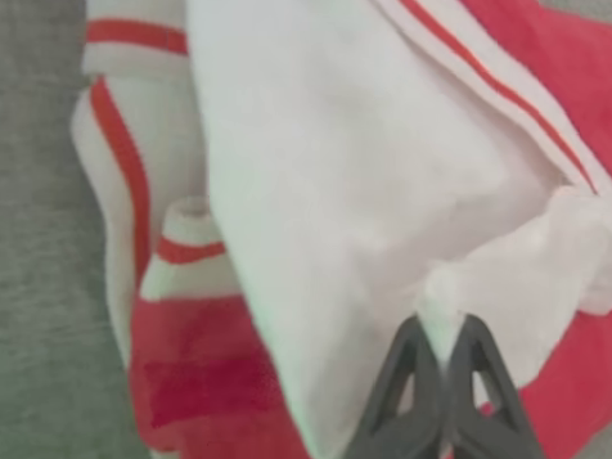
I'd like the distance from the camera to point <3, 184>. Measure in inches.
5.1 inches.

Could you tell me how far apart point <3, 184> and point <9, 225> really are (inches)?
0.3 inches.

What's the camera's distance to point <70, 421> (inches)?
4.9 inches.

